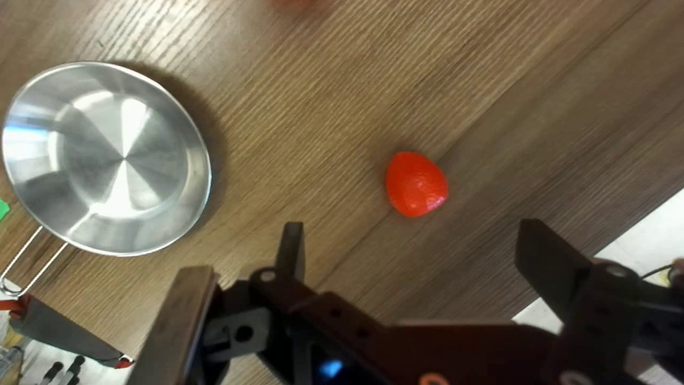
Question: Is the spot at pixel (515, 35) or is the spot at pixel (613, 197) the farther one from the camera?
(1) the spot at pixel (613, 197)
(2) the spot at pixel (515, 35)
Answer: 1

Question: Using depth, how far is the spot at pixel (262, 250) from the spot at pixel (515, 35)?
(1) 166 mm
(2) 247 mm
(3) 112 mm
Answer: 2

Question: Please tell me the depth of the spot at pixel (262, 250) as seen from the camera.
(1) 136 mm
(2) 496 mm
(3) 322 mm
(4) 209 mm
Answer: 3

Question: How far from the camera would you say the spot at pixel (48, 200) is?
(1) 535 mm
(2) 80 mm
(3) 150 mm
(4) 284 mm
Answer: 4

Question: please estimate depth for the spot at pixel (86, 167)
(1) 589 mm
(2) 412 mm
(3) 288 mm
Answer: 3

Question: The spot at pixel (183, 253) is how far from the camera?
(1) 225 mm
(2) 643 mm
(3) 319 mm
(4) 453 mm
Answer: 3

